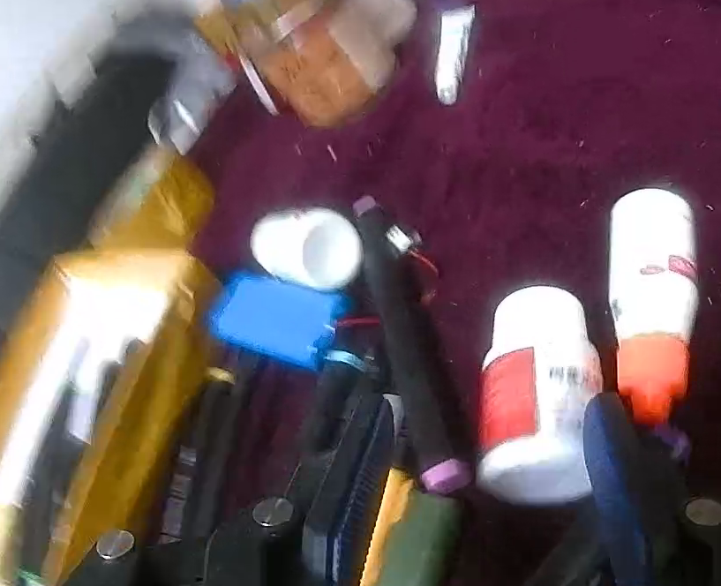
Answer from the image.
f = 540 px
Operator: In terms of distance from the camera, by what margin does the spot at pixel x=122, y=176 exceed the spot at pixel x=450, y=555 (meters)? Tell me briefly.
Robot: The spot at pixel x=122, y=176 sits 1.104 meters further back.
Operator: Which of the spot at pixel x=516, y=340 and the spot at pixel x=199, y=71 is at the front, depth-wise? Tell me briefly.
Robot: The spot at pixel x=516, y=340, by the look of it.
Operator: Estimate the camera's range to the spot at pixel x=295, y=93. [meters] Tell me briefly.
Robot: Depth: 0.347 meters.
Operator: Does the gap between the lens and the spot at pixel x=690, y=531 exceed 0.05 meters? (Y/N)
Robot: Y
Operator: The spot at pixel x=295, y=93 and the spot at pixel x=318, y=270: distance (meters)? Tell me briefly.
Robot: I get 0.172 meters.
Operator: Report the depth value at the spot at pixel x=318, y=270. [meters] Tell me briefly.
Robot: It's roughly 0.230 meters from the lens.
